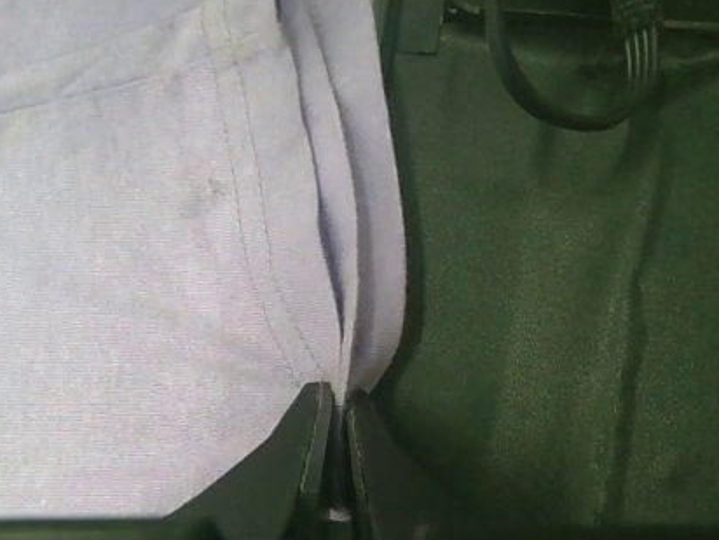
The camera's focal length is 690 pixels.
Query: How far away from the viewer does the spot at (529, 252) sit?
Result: 14.9 centimeters.
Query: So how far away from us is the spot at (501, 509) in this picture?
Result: 14.1 centimeters.
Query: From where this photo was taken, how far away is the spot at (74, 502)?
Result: 15.7 centimeters.
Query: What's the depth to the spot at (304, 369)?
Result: 15.3 centimeters.
